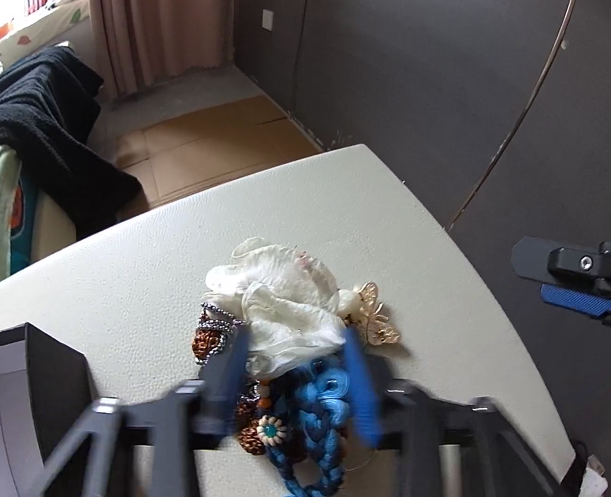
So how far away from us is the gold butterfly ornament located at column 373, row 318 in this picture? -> The gold butterfly ornament located at column 373, row 318 sits about 16.1 centimeters away.
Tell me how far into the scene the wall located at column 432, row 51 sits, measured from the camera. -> About 43.2 centimeters from the camera.
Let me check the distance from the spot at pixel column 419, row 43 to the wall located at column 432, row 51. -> That's roughly 3.8 centimeters.
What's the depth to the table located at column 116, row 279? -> Somewhere near 16.1 centimeters.
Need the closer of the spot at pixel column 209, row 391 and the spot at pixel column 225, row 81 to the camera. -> The spot at pixel column 209, row 391 is closer to the camera.
